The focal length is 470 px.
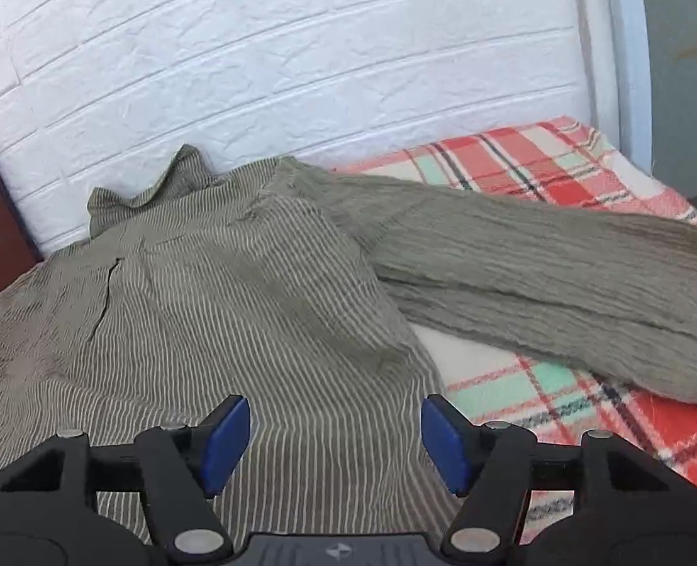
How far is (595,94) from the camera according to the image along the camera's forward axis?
20.12 inches

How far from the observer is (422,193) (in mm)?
389

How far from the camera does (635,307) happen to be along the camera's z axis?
23.3 cm

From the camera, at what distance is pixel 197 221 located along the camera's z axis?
18.79 inches

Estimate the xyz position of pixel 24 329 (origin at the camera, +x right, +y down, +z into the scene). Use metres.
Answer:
(-0.354, 0.049, 0.427)

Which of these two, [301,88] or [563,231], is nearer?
[563,231]

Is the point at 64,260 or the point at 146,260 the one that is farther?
the point at 64,260

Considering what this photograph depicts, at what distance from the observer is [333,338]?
0.896 feet

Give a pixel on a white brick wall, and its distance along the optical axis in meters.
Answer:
(263, 42), 0.473 meters

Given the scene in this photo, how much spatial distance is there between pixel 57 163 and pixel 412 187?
1.496 feet

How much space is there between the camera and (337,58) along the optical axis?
19.32 inches

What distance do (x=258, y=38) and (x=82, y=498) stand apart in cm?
51.4

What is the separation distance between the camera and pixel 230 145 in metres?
0.536

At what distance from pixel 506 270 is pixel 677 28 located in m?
0.497

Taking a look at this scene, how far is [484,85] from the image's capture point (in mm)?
516

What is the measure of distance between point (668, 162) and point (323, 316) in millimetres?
583

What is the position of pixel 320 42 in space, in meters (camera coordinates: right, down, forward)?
(-0.030, -0.269, 0.479)

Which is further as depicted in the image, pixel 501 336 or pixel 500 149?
pixel 500 149
